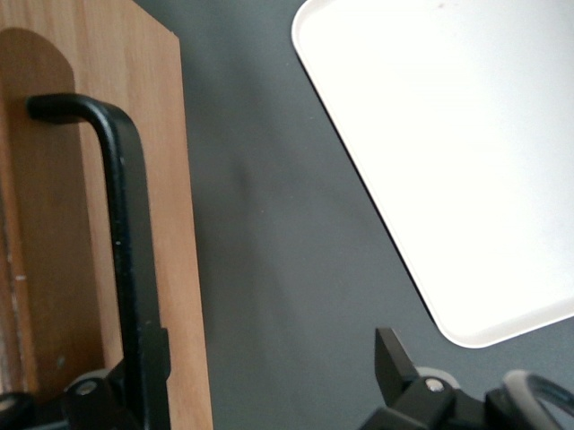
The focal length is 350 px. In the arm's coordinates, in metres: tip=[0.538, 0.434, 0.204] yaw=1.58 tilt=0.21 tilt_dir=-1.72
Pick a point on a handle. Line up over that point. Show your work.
Handle: pixel (146, 362)
Going straight down, the gripper lands at: (326, 244)
Error right in the picture ≈ -0.025 m
Error up in the picture ≈ 0.012 m (measured in the arm's xy plane; from this camera angle, the point appears below the landing spot)
Picture right, in the arm's axes = (cos(yaw), sin(yaw)) = (cos(1.58), sin(1.58)) = (-0.009, 1.000)
Picture up, in the arm's axes = (-sin(yaw), cos(yaw)) = (-1.000, -0.009)
Move = error right · picture right + error up · picture up = -0.025 · (-0.009, 1.000) + 0.012 · (-1.000, -0.009) = (-0.012, -0.025) m
Target = tip + move = (0.538, 0.434) + (-0.012, -0.025) = (0.526, 0.409) m
Distance to move = √((-0.012)² + (-0.025)²) = 0.028 m
Lined up to begin with (within 0.02 m)? 0.028 ≥ 0.02, so no
